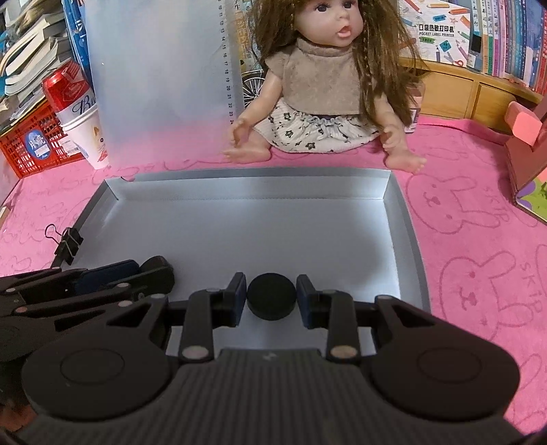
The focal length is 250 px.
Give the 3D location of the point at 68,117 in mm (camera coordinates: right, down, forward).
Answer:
(-283, -141, 251)

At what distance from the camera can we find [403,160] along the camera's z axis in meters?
0.23

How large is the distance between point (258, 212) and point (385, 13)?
240 mm

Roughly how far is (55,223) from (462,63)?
622 mm

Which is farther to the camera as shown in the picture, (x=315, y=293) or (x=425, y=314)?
(x=315, y=293)

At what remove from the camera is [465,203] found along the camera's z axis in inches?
7.98

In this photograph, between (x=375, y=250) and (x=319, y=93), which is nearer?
(x=375, y=250)

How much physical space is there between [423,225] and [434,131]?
0.587ft

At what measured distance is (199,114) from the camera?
279 millimetres

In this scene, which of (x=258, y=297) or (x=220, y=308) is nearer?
(x=220, y=308)

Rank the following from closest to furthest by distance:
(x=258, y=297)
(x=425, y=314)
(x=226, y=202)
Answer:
(x=425, y=314) → (x=258, y=297) → (x=226, y=202)

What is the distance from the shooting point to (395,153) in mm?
237

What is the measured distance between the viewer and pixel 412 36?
229mm

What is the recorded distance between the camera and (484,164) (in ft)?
0.77

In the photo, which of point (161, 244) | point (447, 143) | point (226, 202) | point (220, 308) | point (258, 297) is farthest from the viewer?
point (447, 143)

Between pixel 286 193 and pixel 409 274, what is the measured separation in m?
0.12

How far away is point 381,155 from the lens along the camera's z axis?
261 mm

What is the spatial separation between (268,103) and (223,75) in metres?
0.06

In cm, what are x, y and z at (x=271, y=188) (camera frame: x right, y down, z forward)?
(0.1, -2.6, 22.2)

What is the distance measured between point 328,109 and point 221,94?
12.2cm

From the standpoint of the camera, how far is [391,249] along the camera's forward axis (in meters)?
0.18

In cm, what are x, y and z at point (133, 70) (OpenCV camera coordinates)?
(-17.9, -19.2, 25.4)

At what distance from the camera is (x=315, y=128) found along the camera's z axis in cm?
28.0
